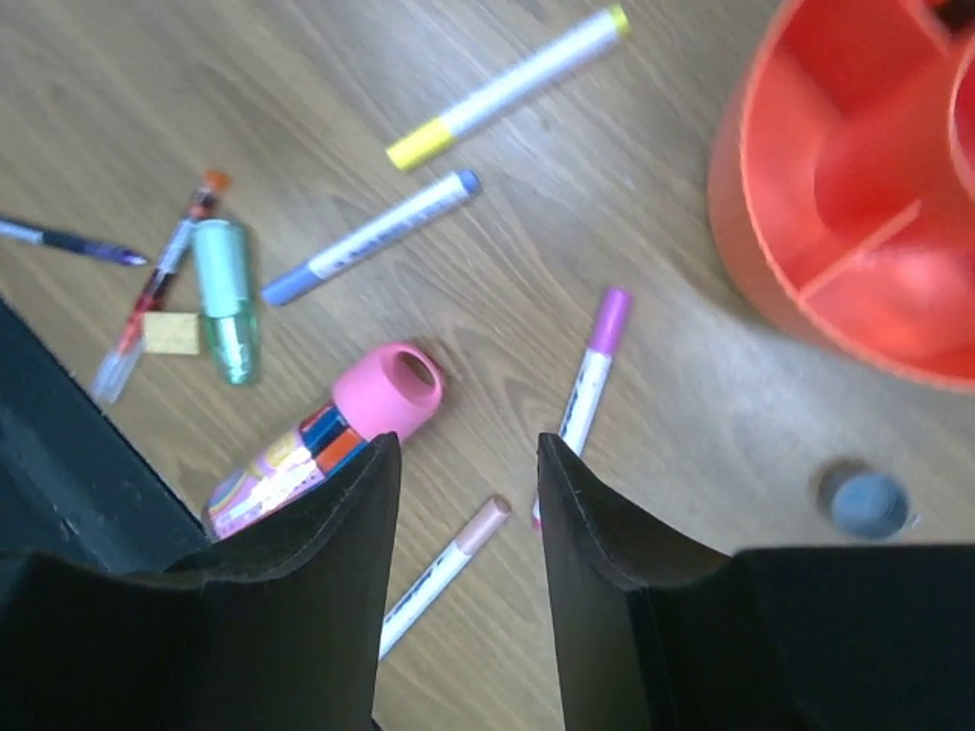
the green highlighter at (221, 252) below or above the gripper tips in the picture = above
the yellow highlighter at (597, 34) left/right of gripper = right
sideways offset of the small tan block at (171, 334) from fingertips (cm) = left by 16.1
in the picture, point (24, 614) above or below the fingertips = below
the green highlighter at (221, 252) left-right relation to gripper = left
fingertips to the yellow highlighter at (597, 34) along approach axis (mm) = 200
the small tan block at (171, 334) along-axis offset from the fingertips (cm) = 13.5
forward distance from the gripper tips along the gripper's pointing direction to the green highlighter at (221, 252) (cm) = 15.8
